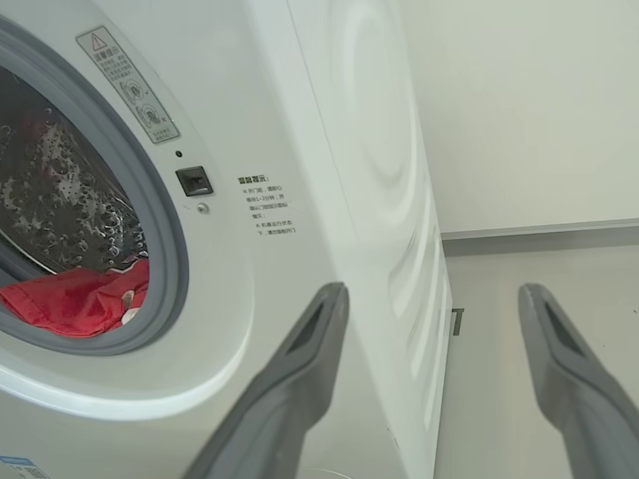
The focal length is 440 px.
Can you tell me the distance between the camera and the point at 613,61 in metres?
0.63

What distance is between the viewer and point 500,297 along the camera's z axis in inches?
30.60

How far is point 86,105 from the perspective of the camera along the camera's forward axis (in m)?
0.32

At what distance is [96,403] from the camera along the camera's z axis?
503mm

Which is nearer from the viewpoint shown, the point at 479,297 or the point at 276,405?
the point at 276,405

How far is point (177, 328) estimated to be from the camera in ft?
1.37

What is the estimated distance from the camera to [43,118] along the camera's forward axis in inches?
24.42

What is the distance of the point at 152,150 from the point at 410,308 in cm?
29.8

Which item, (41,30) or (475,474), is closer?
(41,30)

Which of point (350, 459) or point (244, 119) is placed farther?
point (350, 459)

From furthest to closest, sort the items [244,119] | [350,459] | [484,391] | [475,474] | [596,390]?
[484,391] > [475,474] > [350,459] > [244,119] > [596,390]

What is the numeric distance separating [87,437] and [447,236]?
2.262ft

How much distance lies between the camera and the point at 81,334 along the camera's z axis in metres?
0.46

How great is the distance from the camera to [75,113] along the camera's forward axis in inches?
12.70

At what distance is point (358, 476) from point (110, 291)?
321 mm

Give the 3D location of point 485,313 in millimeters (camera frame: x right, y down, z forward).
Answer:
(300, 136, 751)

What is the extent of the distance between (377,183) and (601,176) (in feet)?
1.87

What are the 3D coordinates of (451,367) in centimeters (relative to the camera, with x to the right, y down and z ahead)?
(21.0, 20.7, 66.8)

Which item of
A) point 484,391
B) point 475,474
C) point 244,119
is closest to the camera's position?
point 244,119

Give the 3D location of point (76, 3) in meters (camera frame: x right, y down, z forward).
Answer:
(-0.139, -0.137, 0.286)

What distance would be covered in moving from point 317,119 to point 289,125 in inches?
1.42

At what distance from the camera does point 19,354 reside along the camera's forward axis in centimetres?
50.6

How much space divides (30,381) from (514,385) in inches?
23.55
